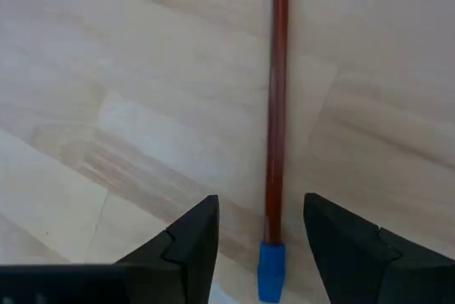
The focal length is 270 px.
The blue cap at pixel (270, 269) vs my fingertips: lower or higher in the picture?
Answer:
lower
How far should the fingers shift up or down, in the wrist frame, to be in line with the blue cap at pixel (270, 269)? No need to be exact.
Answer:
down by 0.03 m
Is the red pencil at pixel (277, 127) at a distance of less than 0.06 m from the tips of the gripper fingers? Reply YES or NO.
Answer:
YES
